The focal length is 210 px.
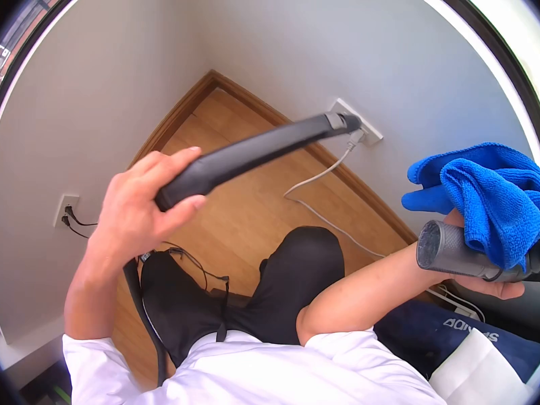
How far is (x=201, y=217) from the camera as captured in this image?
27.69 inches

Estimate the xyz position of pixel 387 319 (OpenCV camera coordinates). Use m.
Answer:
(0.361, 0.364, 0.495)

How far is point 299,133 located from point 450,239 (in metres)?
0.197

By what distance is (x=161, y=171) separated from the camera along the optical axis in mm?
181

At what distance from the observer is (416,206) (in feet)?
0.807

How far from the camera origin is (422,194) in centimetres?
22.5

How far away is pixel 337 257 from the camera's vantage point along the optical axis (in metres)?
0.373

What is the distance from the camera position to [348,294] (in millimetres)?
233

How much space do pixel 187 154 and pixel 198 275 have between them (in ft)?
1.997

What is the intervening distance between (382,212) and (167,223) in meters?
0.684

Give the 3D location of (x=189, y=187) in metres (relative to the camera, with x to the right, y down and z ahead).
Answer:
(-0.085, -0.015, 0.208)

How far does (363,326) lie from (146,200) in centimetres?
30.4

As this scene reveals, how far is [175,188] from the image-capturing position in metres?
0.201

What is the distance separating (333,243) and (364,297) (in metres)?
0.167

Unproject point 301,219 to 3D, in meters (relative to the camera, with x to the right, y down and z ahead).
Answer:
(0.109, 0.061, 0.724)

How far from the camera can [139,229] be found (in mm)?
169

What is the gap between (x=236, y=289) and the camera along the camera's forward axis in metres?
0.696

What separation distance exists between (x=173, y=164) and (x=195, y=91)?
61.2cm
